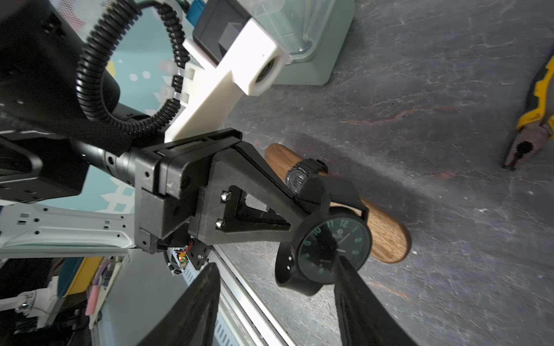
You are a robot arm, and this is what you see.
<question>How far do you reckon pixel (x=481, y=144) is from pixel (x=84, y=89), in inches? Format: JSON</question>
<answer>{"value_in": 16.6}</answer>
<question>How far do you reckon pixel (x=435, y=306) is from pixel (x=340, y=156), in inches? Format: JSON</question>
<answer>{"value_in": 9.4}</answer>
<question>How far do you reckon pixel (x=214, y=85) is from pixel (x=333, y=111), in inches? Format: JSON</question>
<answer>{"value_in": 13.8}</answer>
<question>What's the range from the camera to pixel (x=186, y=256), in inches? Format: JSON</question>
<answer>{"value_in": 21.0}</answer>
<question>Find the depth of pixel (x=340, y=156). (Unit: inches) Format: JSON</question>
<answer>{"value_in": 14.8}</answer>
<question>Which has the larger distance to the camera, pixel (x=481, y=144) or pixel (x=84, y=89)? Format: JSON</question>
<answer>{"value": "pixel (x=481, y=144)"}</answer>
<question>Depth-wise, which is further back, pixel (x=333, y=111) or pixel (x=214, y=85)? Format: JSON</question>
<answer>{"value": "pixel (x=333, y=111)"}</answer>
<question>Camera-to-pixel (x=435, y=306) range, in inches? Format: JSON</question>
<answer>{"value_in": 9.7}</answer>
